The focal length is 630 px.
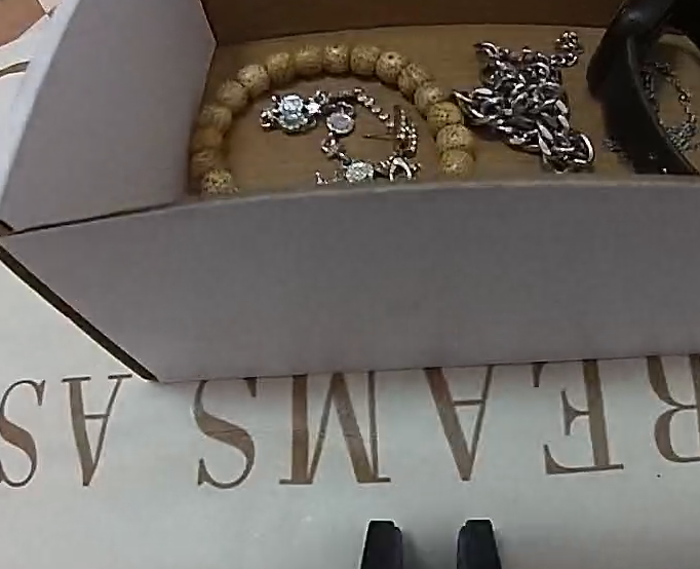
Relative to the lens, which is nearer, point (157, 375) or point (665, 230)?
point (665, 230)

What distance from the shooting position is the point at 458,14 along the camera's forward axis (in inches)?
7.32

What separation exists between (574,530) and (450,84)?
12.6 centimetres

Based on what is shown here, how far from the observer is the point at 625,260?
3.68 inches

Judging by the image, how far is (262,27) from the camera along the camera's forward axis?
19.2cm

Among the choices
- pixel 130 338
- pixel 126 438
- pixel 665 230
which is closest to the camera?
pixel 665 230

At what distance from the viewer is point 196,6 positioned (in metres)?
0.18

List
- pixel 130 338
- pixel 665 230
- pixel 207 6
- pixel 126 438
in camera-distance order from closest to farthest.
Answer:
pixel 665 230 < pixel 130 338 < pixel 126 438 < pixel 207 6

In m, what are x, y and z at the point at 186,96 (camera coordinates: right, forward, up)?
(-0.047, 0.170, 0.054)

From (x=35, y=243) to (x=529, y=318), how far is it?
8.7 cm

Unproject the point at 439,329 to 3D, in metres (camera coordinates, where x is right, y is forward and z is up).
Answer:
(0.017, 0.120, -0.008)

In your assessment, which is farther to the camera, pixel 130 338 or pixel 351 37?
pixel 351 37

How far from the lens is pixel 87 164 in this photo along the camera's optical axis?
0.377ft

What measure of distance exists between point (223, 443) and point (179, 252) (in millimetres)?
63

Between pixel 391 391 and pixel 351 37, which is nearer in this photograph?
pixel 391 391

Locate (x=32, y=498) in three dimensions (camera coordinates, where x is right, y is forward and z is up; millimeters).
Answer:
(-82, 138, -50)

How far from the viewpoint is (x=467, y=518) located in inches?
4.90

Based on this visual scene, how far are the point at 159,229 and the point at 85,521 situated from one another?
0.286 feet

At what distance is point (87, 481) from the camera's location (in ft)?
0.45

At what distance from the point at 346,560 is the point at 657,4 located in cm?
16.1

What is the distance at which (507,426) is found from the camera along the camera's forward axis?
5.23 inches

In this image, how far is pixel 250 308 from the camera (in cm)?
10.9
